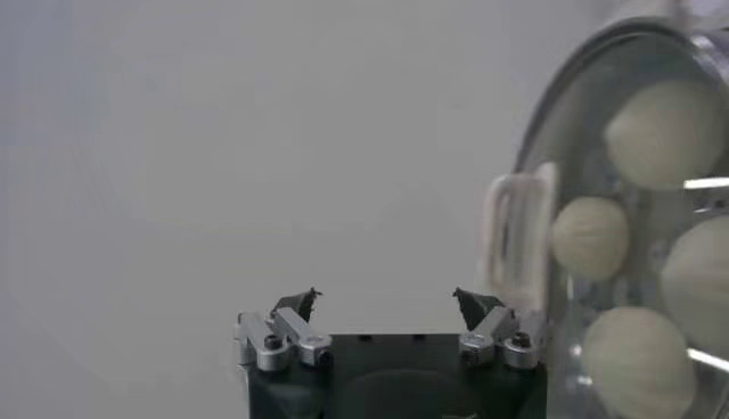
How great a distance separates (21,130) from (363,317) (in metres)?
0.61

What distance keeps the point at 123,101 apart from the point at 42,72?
0.13 meters

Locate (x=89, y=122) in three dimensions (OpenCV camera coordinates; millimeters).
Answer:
(-437, -140, 585)

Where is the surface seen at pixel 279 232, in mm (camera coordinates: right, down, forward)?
(-134, 34, 581)

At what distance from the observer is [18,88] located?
0.58 meters

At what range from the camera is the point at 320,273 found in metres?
0.58

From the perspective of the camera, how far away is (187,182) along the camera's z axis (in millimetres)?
582

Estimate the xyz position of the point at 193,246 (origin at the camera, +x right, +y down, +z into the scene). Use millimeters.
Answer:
(-267, 55, 576)

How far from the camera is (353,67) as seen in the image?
598mm

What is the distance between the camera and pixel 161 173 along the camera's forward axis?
0.58 metres

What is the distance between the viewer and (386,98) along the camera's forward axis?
596mm

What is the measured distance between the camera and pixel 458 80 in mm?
601

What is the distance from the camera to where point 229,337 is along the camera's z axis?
0.57 meters

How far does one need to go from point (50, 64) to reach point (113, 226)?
276 mm

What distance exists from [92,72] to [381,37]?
1.516ft

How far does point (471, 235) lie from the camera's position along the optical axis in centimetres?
59.0

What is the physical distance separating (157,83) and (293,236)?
1.071 ft

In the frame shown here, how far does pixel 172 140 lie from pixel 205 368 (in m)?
0.35
